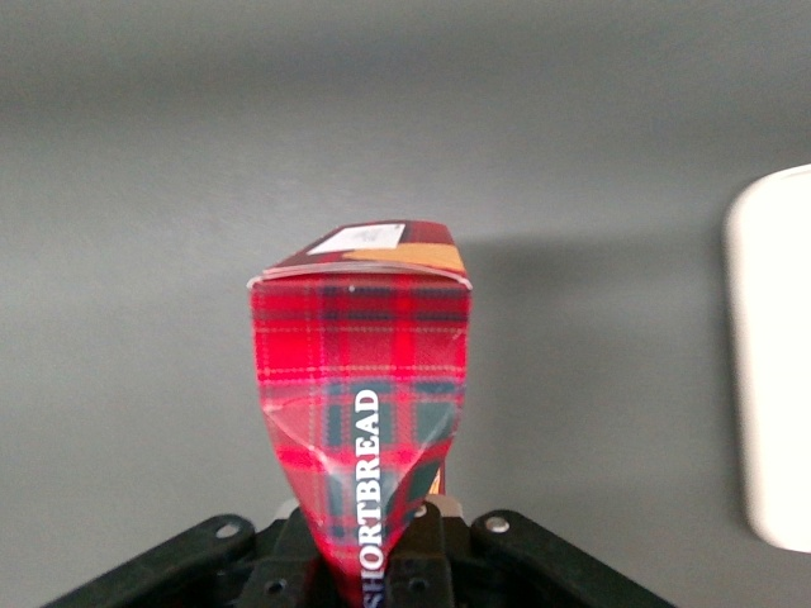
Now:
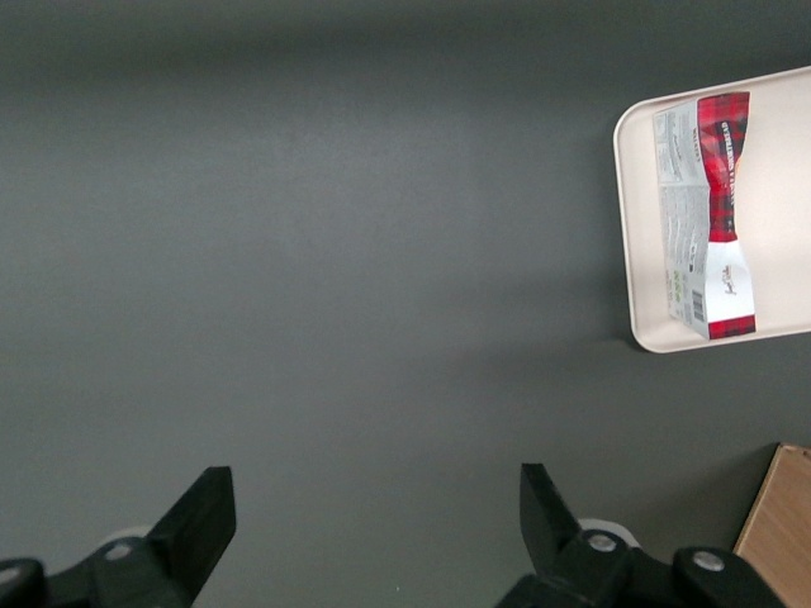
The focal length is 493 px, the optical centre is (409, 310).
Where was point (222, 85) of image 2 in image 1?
[98, 145]
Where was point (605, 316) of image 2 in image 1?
[712, 492]
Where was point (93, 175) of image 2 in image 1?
out of view
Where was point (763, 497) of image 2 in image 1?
out of view
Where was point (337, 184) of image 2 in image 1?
hidden
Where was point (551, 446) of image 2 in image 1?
out of view
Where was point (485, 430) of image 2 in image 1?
out of view
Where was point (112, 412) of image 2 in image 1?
out of view
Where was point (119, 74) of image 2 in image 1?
out of view
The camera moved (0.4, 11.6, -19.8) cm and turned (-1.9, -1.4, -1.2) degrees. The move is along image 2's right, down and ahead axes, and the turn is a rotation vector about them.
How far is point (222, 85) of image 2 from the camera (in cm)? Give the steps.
Same point in image 1: (98, 145)
Lens distortion: small
Corrected for the turn = (98, 145) rotated by (1.9, 1.4, 1.2) degrees = (115, 123)
Shift in x = 115 − 222 = -107 px
Pixels from centre = 115 − 409 = -294 px
Depth = (focal length × move right − pixels from centre × move ahead) / shift = (493 × 0.4 − (-294) × (-19.8)) / (-107) = (197.2 − 5821.2) / (-107) = -5624 / (-107) = 52.6 cm
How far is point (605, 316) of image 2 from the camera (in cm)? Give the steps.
Same point in image 1: (712, 492)
Lens distortion: small
Corrected for the turn = (712, 492) rotated by (1.9, 1.4, 1.2) degrees = (721, 483)
Shift in y = 483 − 316 = 167 px
Pixels from centre = 483 − 310 = 173 px
Depth = (focal length × move down − pixels from centre × move ahead) / shift = (493 × 11.6 − 173 × (-19.8)) / 167 = (5718.8 − (-3425.4)) / 167 = 9144.2 / 167 = 54.8 cm
